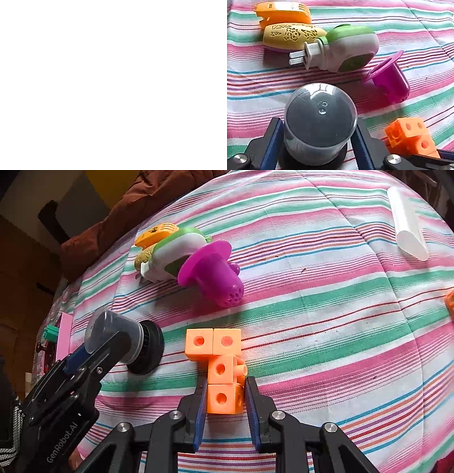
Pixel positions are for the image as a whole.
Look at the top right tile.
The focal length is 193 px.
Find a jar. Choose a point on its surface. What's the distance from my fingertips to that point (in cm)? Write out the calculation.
Where the fingertips would meet: pixel (316, 121), depth ≈ 13.1 cm
Jar: pixel (319, 123), depth ≈ 9.9 cm
Forward = object depth - fingertip depth = 9.9 - 13.1 = -3.2 cm
Right of the fingertips ≈ 0.2 cm
Down from the fingertips ≈ -0.7 cm
Total distance = sqrt(forward^2 + right^2 + down^2) = sqrt((-3.2)^2 + 0.2^2 + (-0.7)^2) = 3.3 cm
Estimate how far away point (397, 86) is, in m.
0.178
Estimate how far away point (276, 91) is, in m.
0.182
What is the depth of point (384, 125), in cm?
17.6
